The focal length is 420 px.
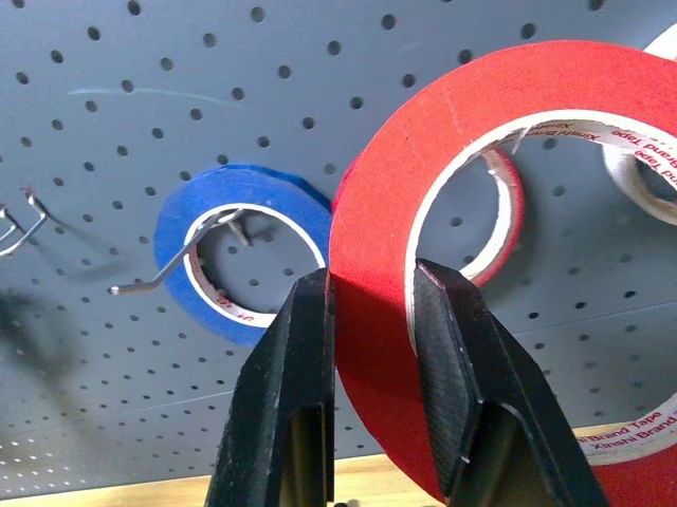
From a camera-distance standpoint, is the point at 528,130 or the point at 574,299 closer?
the point at 528,130

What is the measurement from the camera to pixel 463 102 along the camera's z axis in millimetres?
92

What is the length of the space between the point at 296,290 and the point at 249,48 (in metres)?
0.135

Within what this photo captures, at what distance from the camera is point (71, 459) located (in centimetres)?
37.8

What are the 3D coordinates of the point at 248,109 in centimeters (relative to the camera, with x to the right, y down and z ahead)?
(-3.8, -6.4, 18.6)

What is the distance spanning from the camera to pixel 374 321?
0.296 feet

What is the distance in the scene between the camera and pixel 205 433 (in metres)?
0.331

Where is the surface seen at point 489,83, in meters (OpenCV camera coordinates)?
(0.034, -0.037, 0.091)

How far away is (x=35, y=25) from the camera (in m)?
0.183

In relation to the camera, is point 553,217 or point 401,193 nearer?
point 401,193

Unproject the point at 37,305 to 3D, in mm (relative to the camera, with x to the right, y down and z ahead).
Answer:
(-193, 34, 270)

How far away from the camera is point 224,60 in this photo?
17.9cm

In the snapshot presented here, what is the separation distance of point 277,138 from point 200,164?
0.041 meters

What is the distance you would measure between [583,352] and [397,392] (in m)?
0.206

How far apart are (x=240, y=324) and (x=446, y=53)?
172 millimetres

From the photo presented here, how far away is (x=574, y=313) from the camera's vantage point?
0.758 feet

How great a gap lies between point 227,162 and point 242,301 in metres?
0.085

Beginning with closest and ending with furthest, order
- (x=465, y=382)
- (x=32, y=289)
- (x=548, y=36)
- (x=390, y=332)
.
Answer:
1. (x=465, y=382)
2. (x=390, y=332)
3. (x=548, y=36)
4. (x=32, y=289)

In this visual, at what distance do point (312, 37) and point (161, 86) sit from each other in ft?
0.238

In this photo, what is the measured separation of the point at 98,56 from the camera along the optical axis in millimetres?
185

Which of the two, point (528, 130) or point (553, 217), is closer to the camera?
point (528, 130)

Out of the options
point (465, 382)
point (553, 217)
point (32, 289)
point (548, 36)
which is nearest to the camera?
point (465, 382)

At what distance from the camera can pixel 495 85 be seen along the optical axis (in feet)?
0.299
